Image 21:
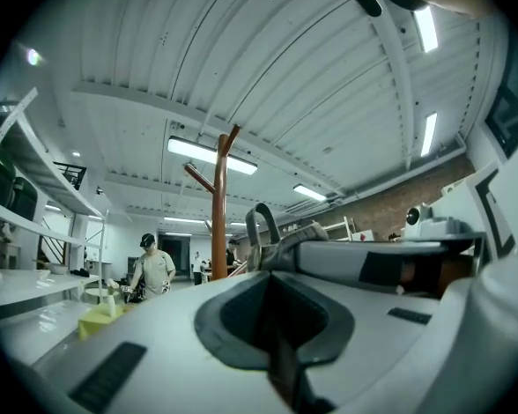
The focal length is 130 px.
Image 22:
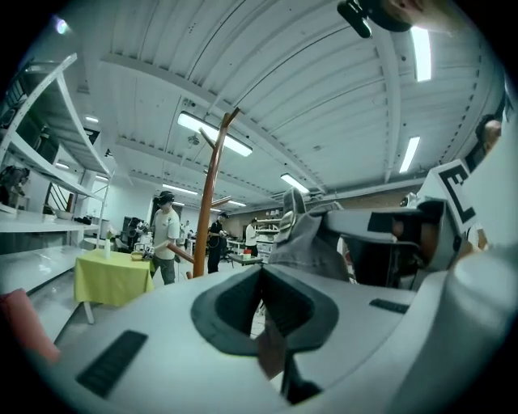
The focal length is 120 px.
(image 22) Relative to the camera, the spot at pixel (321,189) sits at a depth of 3.44 m.
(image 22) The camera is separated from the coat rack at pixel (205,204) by 0.34 m.
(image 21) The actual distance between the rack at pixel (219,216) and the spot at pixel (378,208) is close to 4.16 m.
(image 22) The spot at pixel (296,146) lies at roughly 2.13 m from the camera.
